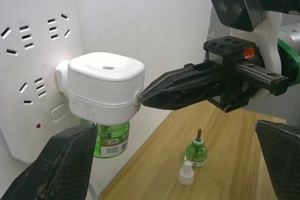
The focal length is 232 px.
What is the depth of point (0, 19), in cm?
14.0
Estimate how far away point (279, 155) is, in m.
0.083
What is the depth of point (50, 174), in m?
0.062
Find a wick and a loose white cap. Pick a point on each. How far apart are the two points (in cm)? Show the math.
Wick: at (198, 134), depth ≈ 42.3 cm
Loose white cap: at (185, 173), depth ≈ 40.2 cm
Difference in the image plane ≈ 7.0 cm
Depth difference = 42.3 - 40.2 = 2.1 cm
Total distance = √(difference in the image plane² + depth difference²) = √(7.0² + 2.1²) = 7.3 cm
